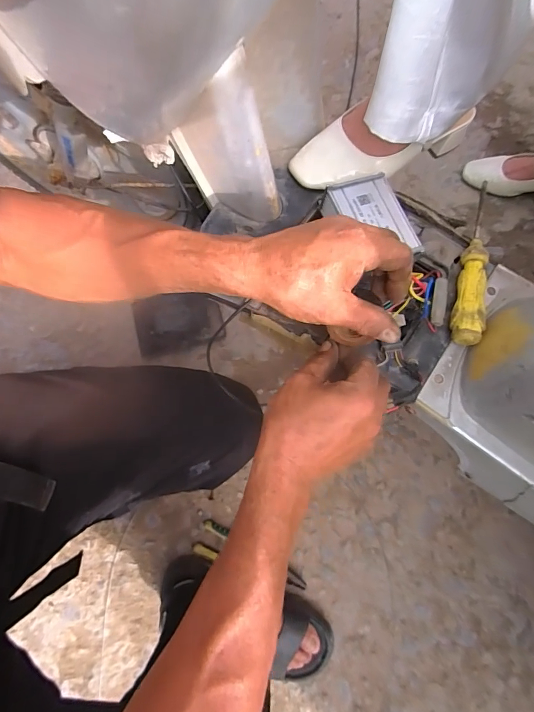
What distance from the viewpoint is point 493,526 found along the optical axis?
2.189 feet

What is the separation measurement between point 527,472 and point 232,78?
0.434 m

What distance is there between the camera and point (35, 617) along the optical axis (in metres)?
0.650

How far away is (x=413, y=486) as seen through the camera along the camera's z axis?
67.3 cm

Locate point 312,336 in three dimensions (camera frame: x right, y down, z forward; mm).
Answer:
(47, -20, 393)

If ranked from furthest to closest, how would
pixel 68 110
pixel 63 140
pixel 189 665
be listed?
pixel 63 140 > pixel 68 110 > pixel 189 665

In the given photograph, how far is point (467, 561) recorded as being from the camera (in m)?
0.643

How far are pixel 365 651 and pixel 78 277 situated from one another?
27.84 inches

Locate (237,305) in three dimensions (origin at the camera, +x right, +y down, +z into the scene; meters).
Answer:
(-0.032, -0.055, 0.408)

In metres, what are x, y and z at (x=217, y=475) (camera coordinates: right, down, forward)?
(-0.067, 0.161, 0.509)

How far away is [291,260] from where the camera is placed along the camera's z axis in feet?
0.891

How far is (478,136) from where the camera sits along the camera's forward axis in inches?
32.11

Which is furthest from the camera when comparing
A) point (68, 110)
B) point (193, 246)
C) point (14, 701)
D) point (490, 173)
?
point (490, 173)

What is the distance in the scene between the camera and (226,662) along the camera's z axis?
21.6 cm

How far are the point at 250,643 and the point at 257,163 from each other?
38.1 centimetres

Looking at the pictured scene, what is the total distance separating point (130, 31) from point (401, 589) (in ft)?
2.543

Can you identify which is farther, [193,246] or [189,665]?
[193,246]

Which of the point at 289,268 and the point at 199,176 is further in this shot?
the point at 199,176

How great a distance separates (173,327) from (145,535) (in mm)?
383

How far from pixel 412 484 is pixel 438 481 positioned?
0.048 m

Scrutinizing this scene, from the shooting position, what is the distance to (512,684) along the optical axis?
24.00 inches

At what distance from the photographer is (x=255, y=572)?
235mm

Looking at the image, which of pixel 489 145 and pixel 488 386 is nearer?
pixel 488 386
